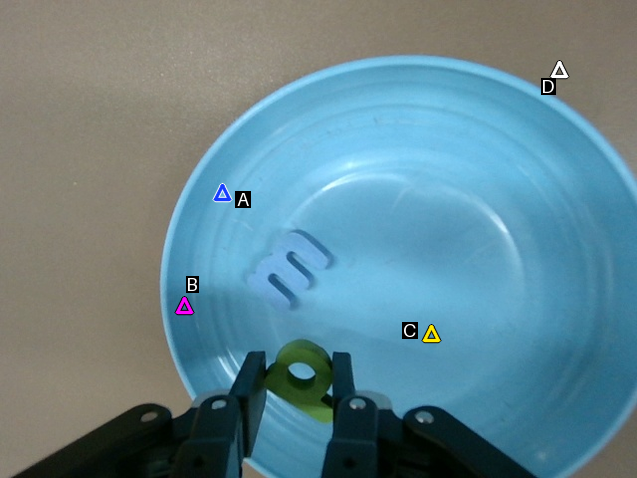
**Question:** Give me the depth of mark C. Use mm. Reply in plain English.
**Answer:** The camera is 178 mm from mark C.

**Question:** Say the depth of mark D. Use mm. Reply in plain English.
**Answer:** About 154 mm from the camera.

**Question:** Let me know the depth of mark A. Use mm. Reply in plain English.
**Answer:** 167 mm from the camera.

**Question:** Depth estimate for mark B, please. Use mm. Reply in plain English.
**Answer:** The camera is 175 mm from mark B.

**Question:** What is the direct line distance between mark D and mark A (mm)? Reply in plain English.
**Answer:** Roughly 147 mm.

